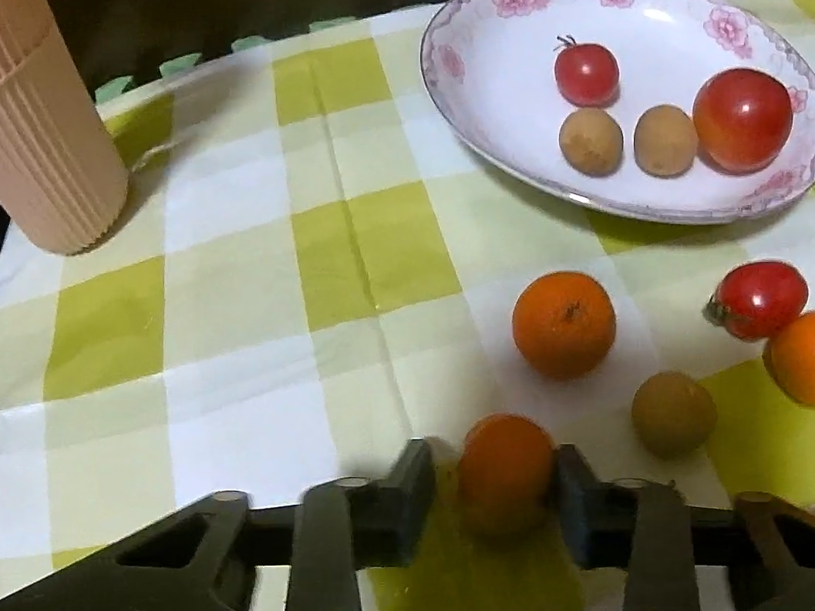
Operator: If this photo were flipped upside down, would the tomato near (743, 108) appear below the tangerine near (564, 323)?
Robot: Yes.
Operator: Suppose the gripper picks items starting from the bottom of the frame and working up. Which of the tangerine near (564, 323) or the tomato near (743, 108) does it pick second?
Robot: The tomato.
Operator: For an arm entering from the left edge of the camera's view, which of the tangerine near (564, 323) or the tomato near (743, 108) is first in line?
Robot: The tangerine.
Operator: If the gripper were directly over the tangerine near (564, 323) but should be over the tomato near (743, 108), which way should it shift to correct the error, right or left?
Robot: Right.
